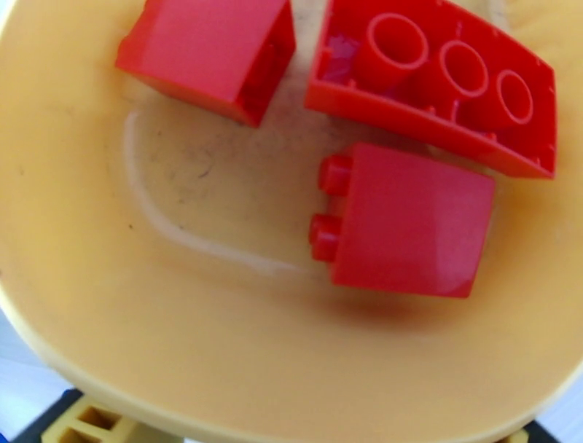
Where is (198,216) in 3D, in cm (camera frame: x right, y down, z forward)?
(-2.9, -0.3, 9.6)

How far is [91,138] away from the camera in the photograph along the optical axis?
7.0cm

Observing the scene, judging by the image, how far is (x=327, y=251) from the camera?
7.0cm

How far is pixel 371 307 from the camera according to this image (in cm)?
9.3

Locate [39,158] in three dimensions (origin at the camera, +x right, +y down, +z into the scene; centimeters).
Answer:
(-5.7, -1.5, 5.0)

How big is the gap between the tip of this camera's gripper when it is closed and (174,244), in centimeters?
5.9

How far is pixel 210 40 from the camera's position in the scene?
0.062 metres

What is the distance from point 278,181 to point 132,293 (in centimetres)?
5.4

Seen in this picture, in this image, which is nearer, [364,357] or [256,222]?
[364,357]

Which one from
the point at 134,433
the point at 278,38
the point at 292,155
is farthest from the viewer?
the point at 292,155

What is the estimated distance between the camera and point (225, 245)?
0.318ft

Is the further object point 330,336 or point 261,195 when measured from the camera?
point 261,195

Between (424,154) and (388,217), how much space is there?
0.039 metres

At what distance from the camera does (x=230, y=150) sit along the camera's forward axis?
0.094 meters

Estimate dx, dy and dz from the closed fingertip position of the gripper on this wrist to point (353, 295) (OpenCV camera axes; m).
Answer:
(0.018, -0.026, 0.006)

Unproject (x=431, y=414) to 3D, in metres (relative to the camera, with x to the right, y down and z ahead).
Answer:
(0.029, 0.039, 0.048)

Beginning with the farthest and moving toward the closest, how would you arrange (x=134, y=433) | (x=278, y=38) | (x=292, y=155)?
(x=292, y=155) → (x=278, y=38) → (x=134, y=433)

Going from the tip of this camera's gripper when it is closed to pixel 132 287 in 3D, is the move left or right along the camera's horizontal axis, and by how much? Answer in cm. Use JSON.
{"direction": "left", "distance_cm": 4.2}

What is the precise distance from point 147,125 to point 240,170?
3.7 centimetres

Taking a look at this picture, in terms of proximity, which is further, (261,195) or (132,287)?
(261,195)

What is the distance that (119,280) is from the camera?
0.224ft

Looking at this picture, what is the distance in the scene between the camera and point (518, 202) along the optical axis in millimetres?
88

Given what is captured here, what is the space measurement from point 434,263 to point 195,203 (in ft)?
0.237

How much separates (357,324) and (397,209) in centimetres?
3.6

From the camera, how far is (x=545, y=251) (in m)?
0.075

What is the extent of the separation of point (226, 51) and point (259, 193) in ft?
0.150
